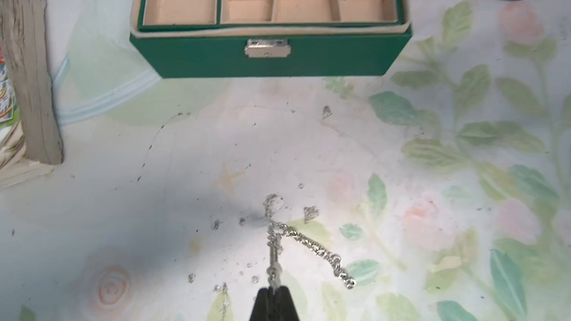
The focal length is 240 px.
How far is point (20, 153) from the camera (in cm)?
21.0
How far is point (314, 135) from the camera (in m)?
0.238
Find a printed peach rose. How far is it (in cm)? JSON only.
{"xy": [518, 222], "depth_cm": 21.7}
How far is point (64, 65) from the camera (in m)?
0.264
